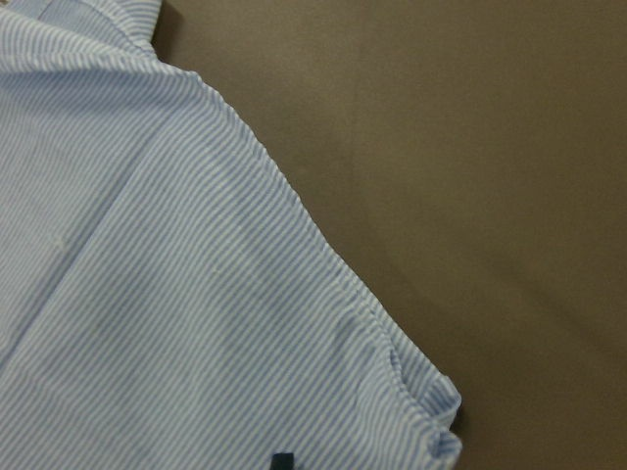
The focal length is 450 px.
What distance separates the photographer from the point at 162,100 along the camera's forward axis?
0.174 metres

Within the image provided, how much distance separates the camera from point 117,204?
17.0cm

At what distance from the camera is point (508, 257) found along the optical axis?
0.157 meters

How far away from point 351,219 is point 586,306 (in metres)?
0.084

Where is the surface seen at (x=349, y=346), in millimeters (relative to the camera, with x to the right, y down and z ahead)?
(11, 37, 150)

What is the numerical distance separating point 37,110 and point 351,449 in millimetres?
177

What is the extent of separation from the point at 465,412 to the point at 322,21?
0.521ft

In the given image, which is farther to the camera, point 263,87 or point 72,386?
point 263,87

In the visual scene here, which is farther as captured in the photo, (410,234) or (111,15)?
(111,15)

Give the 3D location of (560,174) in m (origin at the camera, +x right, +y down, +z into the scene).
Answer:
(0.086, -0.020, 0.158)

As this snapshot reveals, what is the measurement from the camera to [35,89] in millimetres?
184

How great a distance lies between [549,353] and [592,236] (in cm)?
4.2

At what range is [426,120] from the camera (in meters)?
0.171

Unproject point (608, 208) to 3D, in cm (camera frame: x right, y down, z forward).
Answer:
(9.9, -0.9, 15.3)

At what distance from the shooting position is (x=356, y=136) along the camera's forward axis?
175 millimetres

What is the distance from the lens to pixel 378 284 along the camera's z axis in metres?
0.164

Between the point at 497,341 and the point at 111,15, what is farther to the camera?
the point at 111,15

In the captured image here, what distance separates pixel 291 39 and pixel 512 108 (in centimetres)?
9.2

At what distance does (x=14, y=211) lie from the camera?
0.186m

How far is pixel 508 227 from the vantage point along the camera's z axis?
158 mm

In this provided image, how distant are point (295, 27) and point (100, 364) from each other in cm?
15.3
